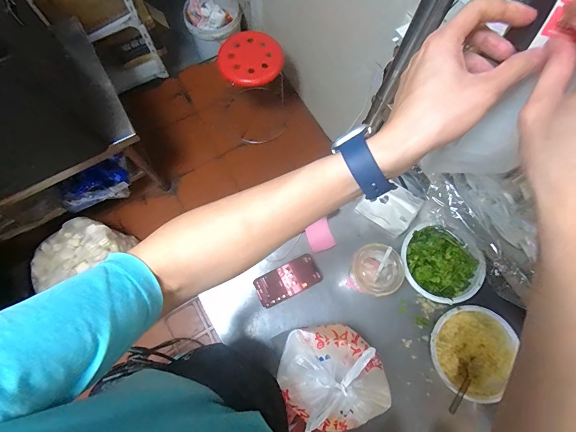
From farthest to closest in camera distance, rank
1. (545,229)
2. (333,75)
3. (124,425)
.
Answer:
(333,75) > (124,425) > (545,229)

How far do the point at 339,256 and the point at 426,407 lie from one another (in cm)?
34.4

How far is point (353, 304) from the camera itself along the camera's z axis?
0.70 meters

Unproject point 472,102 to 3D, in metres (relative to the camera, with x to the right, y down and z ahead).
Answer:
(0.134, -0.083, 0.228)

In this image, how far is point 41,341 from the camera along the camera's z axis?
0.20 metres

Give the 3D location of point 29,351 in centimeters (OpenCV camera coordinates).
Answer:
(-16.4, 8.5, 19.8)

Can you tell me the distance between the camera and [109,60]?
171.8 centimetres

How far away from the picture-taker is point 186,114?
5.769 ft

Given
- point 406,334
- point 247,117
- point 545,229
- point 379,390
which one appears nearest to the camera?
point 545,229

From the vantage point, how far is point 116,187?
1.39 metres

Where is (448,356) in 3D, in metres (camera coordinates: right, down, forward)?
(0.309, 0.271, 0.603)

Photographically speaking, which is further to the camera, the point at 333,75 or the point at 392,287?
the point at 333,75

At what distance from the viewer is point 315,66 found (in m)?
2.04

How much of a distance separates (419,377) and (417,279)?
0.20m

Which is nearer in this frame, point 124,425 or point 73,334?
point 73,334

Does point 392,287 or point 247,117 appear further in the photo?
point 247,117

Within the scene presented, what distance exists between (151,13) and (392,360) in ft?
6.60

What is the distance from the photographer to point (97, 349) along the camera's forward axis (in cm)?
22.5

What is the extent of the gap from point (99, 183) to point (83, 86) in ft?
1.54

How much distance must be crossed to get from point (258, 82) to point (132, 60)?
961mm

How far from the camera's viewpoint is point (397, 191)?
70.4 cm

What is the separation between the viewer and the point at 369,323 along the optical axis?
0.69 metres

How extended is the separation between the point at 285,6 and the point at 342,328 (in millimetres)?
1813
